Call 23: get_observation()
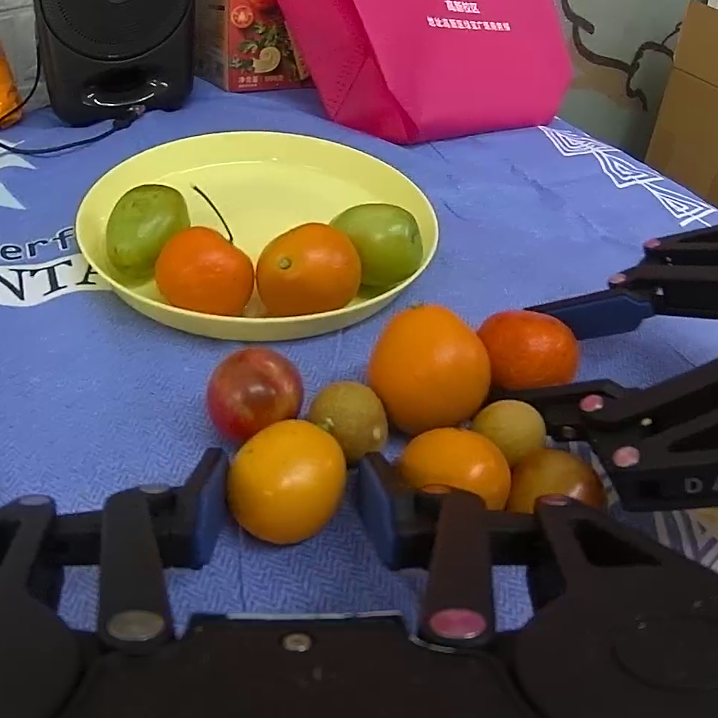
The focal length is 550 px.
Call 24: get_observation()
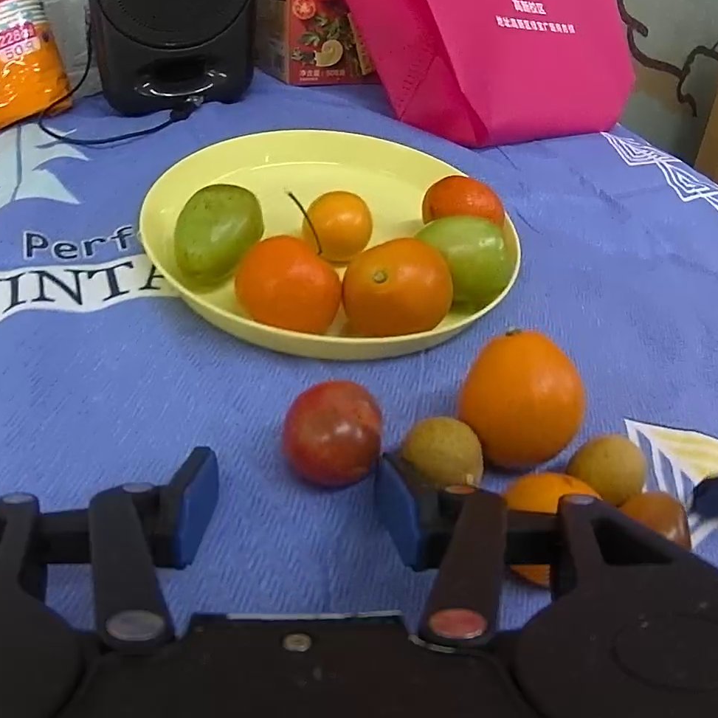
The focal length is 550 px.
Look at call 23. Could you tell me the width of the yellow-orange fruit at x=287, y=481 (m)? 0.035 m.
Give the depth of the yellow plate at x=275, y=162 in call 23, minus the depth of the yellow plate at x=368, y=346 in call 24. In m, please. 0.145 m.
